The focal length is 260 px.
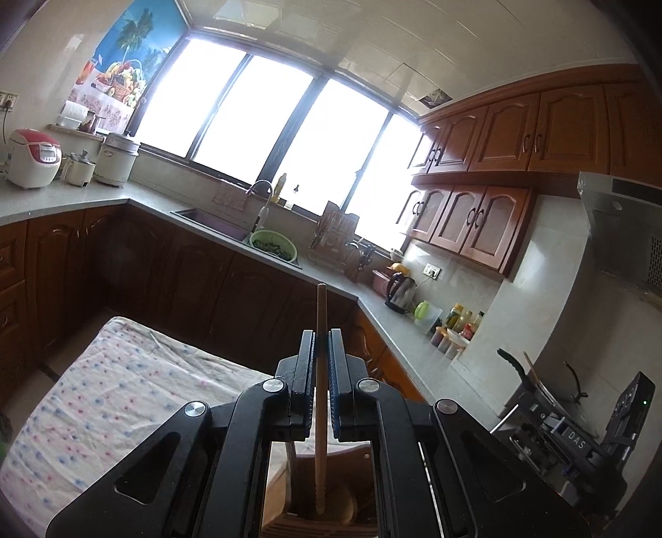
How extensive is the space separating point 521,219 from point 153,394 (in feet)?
4.313

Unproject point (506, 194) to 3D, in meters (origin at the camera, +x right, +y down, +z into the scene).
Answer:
(0.897, -0.368, 0.938)

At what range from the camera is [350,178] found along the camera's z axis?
1990 millimetres

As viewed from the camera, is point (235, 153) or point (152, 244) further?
point (235, 153)

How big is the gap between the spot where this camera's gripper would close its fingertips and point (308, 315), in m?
1.291

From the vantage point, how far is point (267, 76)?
1.641 meters

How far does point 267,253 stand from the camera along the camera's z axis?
1380mm

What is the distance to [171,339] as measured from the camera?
1.501 ft

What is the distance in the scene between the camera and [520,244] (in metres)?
0.841

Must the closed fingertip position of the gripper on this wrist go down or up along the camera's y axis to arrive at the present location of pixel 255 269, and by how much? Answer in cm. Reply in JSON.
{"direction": "up", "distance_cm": 4.6}

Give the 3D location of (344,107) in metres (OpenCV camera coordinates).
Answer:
(0.221, -1.377, 1.819)

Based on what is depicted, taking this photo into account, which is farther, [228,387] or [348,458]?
[228,387]

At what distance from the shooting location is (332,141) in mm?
1890

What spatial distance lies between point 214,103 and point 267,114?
46.7 centimetres

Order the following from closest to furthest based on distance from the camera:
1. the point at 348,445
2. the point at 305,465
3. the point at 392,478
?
the point at 392,478 → the point at 305,465 → the point at 348,445

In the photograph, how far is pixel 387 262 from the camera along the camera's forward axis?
2007mm

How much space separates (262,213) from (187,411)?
5.446 feet

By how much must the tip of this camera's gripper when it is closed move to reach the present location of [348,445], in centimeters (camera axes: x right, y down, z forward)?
(5.8, 30.2, 28.0)

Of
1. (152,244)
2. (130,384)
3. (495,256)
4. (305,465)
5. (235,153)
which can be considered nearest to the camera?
(305,465)

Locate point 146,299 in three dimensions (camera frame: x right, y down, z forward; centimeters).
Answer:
(-99.9, 16.1, 124.0)

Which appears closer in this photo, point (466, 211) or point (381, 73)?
point (466, 211)

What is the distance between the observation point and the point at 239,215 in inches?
67.55

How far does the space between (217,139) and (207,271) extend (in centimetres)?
118.2

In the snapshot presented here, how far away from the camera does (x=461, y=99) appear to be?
4.028 feet

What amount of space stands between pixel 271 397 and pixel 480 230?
4.305ft

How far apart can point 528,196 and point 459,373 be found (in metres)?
0.836

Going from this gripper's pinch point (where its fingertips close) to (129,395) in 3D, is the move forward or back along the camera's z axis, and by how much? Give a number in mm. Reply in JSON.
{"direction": "forward", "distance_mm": 153}
